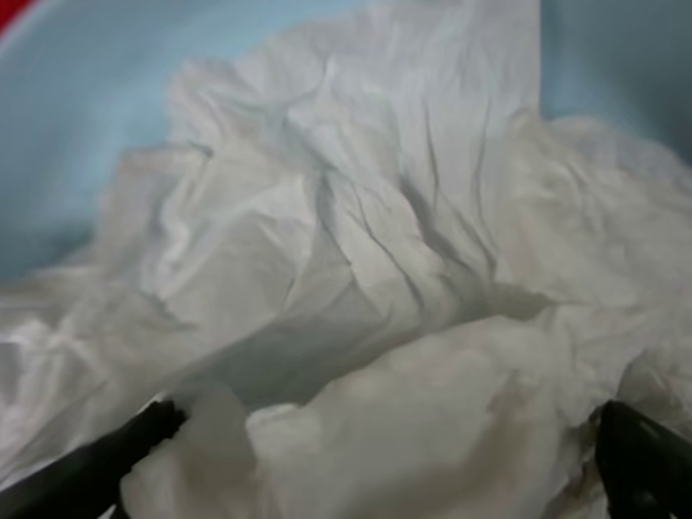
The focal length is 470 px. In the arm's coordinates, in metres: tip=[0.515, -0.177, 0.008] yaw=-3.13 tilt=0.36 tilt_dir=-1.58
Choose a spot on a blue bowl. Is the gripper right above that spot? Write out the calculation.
Blue bowl: pixel (7, 185)
Where the gripper would land: (389, 426)
Gap right in the image ≈ -0.075 m
Gap up in the image ≈ 0.048 m
Image right, in the arm's axes = (cos(yaw), sin(yaw)) = (cos(-3.13), sin(-3.13)) = (-1.000, -0.012)
Image up, in the arm's axes = (-sin(yaw), cos(yaw)) = (0.012, -1.000)
Move = gap right · image right + gap up · image up = -0.075 · (-1.000, -0.012) + 0.048 · (0.012, -1.000) = (0.076, -0.047) m
Goal = tip + move = (0.515, -0.177) + (0.076, -0.047) = (0.591, -0.224) m
Length of the move = √(0.076² + (-0.047)²) = 0.089 m
Lined up (within 0.02 m)? 0.089 ≥ 0.02, so no
